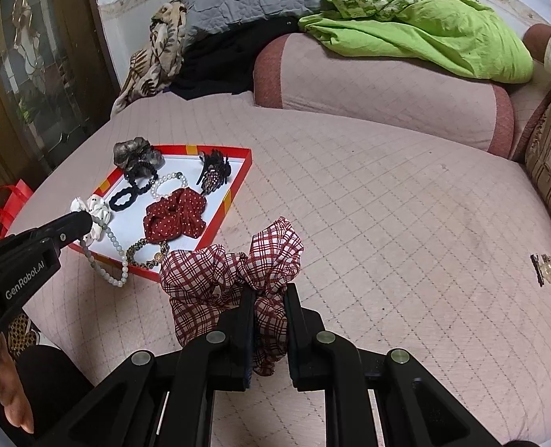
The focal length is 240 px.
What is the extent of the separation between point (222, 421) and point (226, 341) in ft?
0.592

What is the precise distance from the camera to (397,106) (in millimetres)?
523

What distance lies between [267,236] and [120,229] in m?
0.312

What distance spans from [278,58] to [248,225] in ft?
1.701

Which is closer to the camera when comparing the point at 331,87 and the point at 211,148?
the point at 211,148

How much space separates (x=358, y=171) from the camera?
40.3 centimetres

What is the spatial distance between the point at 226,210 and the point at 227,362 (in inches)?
11.37

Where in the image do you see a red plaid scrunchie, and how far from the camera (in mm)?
(230, 274), 114 mm

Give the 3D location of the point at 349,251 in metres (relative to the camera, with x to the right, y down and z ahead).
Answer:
(0.094, 0.035, 0.299)

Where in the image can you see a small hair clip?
[544,268]

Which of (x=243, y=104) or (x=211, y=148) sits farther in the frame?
(x=243, y=104)

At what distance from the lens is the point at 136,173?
389 mm

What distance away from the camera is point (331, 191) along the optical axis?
37.5 centimetres

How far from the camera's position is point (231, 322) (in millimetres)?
86

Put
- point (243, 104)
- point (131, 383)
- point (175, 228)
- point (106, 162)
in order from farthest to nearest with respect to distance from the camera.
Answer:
point (243, 104) > point (106, 162) > point (175, 228) > point (131, 383)

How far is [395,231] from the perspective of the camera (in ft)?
1.042

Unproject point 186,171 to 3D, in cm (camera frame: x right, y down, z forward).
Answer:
(-16.3, -9.6, 42.0)

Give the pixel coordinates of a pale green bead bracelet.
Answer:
[111, 258]

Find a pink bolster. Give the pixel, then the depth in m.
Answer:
(381,84), 0.506 m

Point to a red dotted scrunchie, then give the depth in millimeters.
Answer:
(175,213), 308 millimeters

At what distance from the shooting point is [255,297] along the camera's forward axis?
104 millimetres

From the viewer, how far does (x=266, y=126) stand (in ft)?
1.750

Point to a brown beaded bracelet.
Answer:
(147,256)
